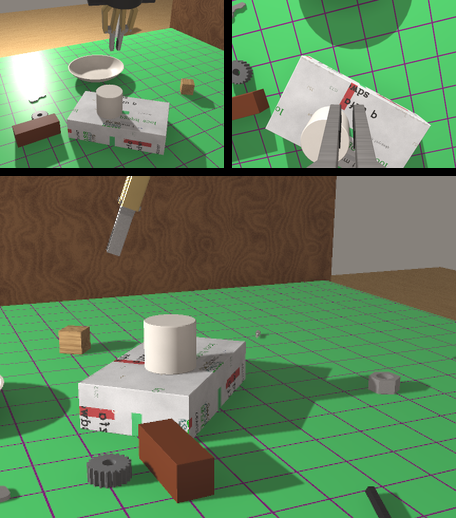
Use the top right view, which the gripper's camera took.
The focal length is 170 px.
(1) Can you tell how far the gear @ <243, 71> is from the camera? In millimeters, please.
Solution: 268 millimeters.
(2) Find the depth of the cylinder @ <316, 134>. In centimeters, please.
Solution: 19 centimeters.
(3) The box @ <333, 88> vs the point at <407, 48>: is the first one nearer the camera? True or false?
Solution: True.
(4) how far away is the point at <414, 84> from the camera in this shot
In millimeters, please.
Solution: 280 millimeters.
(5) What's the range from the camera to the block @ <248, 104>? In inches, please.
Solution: 10 inches.
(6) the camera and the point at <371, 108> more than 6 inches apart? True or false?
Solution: True.
